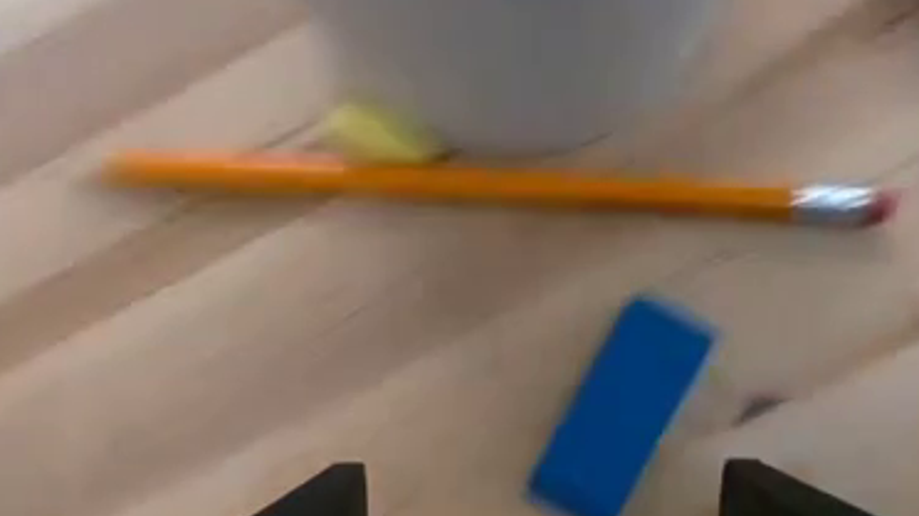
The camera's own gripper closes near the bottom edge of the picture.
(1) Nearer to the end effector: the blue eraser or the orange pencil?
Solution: blue eraser
